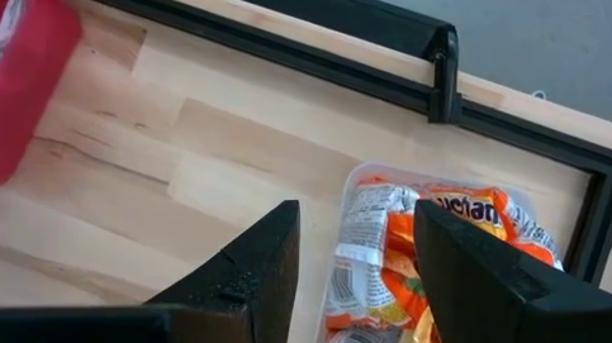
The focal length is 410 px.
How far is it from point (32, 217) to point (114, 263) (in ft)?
0.283

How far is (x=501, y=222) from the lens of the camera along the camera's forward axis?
24.4cm

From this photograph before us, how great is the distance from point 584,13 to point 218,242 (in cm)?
128.0

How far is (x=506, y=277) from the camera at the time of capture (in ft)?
0.213

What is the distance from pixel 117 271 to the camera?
0.363 meters

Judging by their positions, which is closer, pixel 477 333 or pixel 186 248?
pixel 477 333

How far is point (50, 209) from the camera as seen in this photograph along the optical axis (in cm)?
37.1

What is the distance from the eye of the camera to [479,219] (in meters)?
0.244

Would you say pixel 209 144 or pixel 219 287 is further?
pixel 209 144

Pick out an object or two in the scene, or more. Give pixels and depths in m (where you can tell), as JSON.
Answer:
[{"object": "black frame rail", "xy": [304, 55], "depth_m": 0.340}, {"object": "clear bin", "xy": [401, 243]}]

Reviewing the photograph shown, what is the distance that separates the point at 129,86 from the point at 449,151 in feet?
0.920

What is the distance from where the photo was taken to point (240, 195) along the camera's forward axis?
1.156ft

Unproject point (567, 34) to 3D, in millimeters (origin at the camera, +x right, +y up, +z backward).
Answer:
(753, 394, -1125)

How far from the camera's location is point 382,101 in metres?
0.341

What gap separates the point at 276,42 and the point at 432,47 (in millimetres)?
129

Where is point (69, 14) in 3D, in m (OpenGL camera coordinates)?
(-0.207, 0.138, -0.364)

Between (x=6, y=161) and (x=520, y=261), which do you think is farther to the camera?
(x=6, y=161)

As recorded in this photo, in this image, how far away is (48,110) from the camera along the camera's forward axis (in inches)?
14.76
